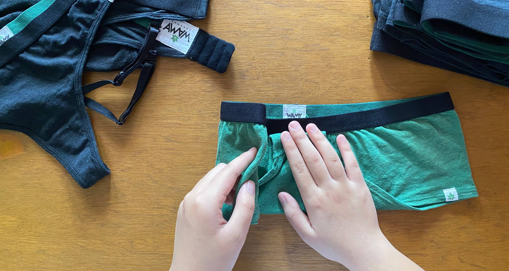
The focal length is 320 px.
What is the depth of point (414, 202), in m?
0.39
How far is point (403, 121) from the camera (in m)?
0.40
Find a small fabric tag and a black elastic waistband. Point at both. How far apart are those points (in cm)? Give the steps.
Small fabric tag: pixel (177, 34), depth: about 41.9 cm
Black elastic waistband: pixel (341, 118), depth: about 38.9 cm
Offset across the image: about 23.3 cm
Depth offset = 41.9 - 38.9 = 3.0 cm
Total distance = sqrt(offset across the image^2 + depth offset^2) = sqrt(23.3^2 + 3.0^2) = 23.5 cm
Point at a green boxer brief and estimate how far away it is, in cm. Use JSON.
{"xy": [376, 139], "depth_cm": 39.0}
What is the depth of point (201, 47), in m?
0.42
